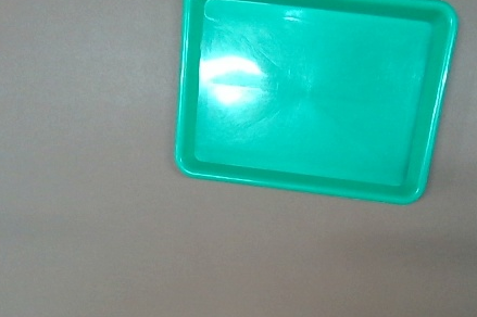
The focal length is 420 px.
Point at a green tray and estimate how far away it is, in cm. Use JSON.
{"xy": [312, 93], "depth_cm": 55.7}
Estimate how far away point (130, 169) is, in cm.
59.9
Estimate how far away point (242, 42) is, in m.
0.547
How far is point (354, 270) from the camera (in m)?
0.614
